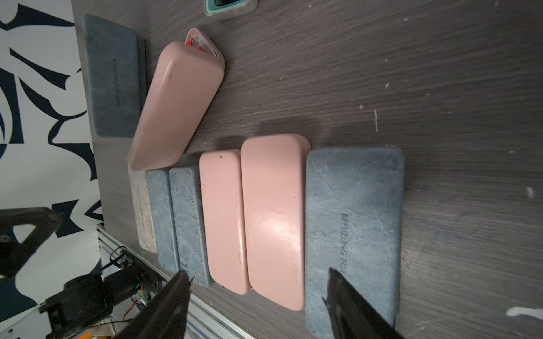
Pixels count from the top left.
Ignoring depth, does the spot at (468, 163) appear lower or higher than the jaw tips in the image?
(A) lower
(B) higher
(B) higher
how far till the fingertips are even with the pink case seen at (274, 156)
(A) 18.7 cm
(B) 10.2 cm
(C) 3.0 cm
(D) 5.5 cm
(B) 10.2 cm
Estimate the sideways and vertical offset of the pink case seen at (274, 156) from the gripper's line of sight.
right 0.9 cm, up 2.0 cm
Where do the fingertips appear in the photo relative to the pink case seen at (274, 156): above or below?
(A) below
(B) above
(A) below
